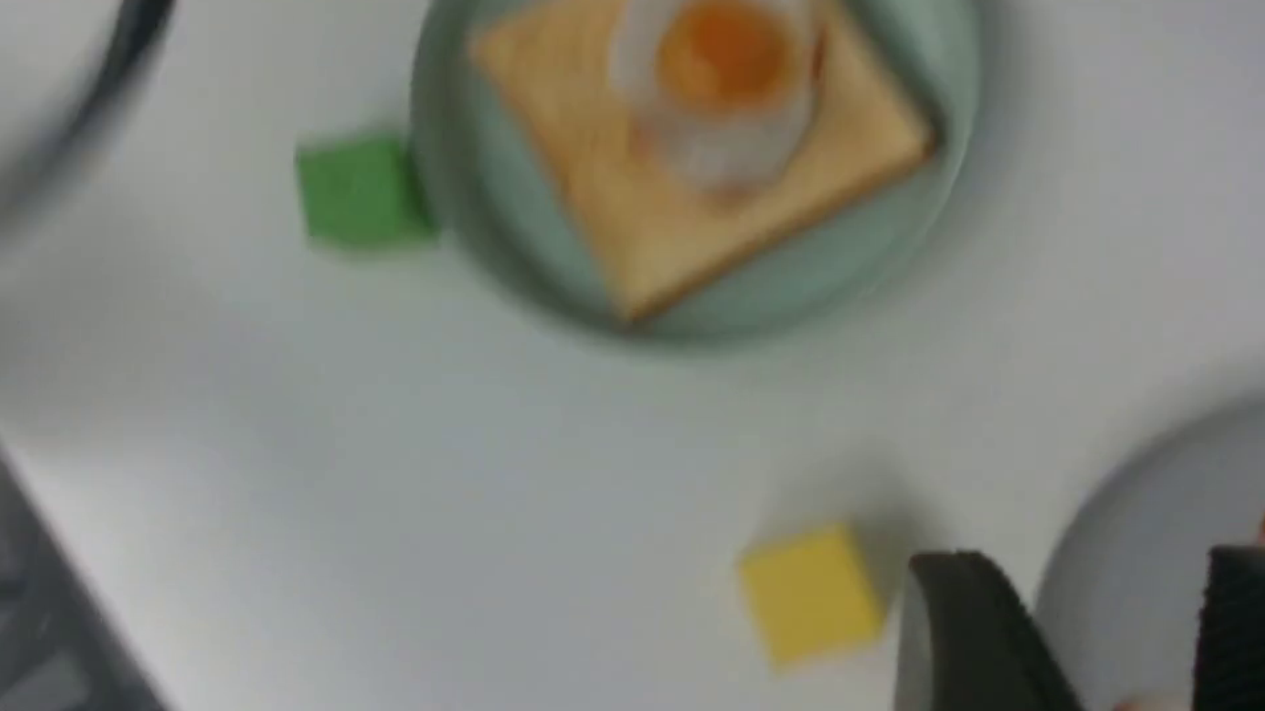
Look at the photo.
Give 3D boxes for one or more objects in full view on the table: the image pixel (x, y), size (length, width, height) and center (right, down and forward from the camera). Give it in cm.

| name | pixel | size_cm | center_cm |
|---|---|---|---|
| green cube | [365, 193] | [3.7, 3.5, 3.7] | [-8.7, -5.2, 41.2] |

